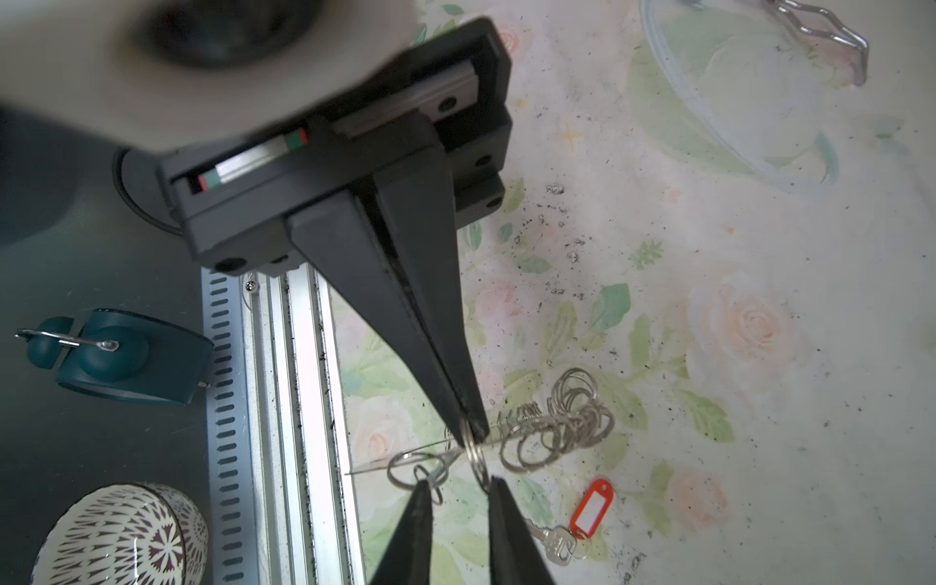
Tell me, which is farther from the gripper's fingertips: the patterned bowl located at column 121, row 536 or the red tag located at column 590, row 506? The patterned bowl
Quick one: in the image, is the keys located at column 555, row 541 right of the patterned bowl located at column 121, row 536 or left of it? Right
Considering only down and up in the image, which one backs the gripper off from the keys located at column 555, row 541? Up
